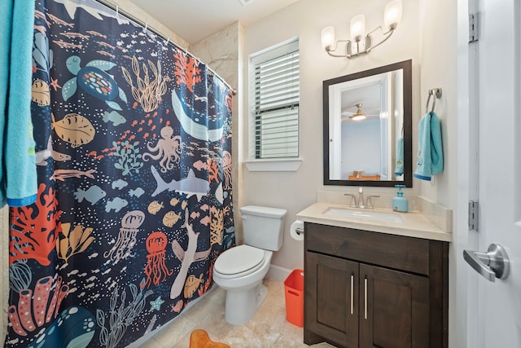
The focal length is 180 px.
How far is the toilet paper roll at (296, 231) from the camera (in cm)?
128.8
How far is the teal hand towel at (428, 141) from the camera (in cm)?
92.7
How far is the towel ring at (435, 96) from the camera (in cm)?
95.9
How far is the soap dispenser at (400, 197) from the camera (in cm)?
122.7
